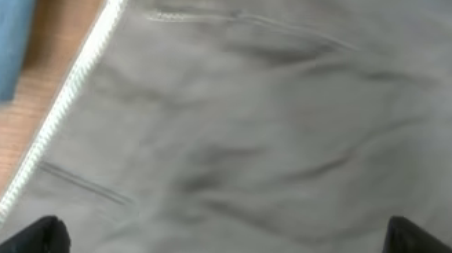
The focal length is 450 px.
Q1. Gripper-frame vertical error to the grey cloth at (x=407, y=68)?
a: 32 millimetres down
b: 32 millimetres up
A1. a

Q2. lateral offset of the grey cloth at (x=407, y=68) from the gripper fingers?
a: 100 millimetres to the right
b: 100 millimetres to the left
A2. a

